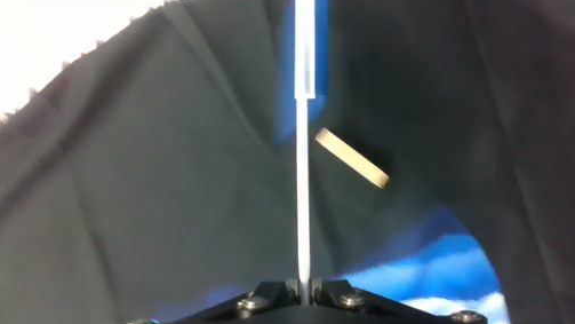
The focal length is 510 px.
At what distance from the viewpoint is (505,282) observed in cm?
53.0

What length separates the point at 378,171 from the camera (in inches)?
20.32

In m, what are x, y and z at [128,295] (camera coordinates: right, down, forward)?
(-0.163, 0.137, 0.547)

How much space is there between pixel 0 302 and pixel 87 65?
259mm

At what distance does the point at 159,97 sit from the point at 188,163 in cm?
7.4

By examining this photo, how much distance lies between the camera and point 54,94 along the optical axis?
1.783 feet

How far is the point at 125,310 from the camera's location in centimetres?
54.7

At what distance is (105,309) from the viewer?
0.548m

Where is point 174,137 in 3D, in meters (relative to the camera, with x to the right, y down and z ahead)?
(-0.118, -0.025, 0.544)

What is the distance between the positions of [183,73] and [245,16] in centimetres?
8.8

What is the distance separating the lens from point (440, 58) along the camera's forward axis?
53.1 cm

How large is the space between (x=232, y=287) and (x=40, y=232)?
20.5 centimetres

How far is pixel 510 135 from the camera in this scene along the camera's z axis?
529 mm

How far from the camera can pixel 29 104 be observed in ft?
1.791

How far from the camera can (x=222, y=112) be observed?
1.777 feet

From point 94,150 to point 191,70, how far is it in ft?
0.426

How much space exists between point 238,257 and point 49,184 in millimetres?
208

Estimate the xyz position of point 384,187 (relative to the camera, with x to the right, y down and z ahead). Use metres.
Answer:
(0.101, 0.026, 0.535)
